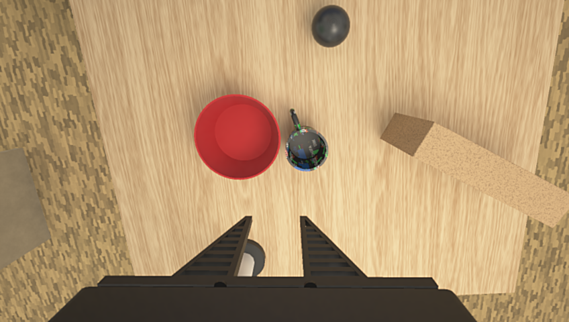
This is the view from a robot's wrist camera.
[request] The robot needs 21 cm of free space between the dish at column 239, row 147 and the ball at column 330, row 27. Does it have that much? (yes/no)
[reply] no
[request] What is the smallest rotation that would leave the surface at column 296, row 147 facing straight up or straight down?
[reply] 0°
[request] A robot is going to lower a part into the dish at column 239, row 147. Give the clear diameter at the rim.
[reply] 14 cm
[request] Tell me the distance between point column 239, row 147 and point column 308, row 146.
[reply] 14 cm
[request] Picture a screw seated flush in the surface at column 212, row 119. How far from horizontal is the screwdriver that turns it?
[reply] 18°
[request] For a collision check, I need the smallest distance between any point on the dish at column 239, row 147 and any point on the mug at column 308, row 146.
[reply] 1 cm
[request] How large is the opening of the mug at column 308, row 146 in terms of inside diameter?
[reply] 7 cm
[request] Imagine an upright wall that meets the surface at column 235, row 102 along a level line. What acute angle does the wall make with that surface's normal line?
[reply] 71°
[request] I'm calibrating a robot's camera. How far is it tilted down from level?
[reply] 75°
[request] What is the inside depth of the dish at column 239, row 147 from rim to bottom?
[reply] 6 cm
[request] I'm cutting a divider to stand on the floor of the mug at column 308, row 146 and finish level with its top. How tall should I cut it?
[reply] 6 cm
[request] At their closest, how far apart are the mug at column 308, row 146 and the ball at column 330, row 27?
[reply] 11 cm
